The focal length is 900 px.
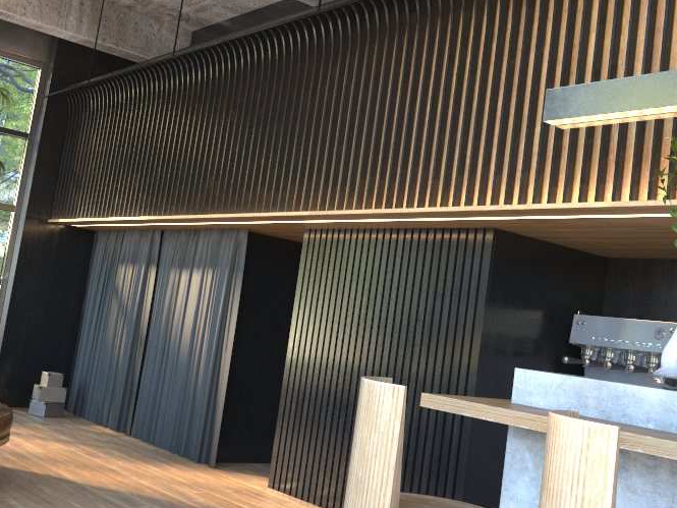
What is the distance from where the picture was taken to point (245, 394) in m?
8.13

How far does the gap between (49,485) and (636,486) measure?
13.8ft

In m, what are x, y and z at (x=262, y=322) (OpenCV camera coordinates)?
(-0.68, 0.61, 8.22)

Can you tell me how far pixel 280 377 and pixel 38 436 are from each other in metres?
2.18

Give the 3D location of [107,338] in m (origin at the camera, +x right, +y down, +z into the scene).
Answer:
(-2.40, 0.88, 9.63)

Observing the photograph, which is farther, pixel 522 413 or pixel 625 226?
pixel 625 226

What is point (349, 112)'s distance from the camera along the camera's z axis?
20.3 ft

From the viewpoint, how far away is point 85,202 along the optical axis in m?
9.55

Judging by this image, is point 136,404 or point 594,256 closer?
point 594,256

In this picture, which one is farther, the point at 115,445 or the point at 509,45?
the point at 115,445

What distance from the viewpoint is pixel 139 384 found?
8960 mm

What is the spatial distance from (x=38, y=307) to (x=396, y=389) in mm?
8058

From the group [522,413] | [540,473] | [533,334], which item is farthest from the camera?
[533,334]

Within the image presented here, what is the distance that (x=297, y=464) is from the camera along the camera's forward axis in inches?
269

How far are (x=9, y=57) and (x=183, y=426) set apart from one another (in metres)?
4.69

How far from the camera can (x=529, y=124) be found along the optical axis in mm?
4878

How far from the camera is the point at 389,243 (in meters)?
6.43

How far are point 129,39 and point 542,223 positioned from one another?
632 cm

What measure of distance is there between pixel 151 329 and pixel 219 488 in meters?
2.52

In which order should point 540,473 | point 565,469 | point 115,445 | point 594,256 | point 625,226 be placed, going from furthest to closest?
point 115,445 > point 594,256 > point 625,226 > point 540,473 > point 565,469

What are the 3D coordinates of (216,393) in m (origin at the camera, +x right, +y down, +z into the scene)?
(-1.04, 1.19, 7.84)

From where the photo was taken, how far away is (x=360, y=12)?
6.20 m

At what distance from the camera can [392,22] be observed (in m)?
5.98
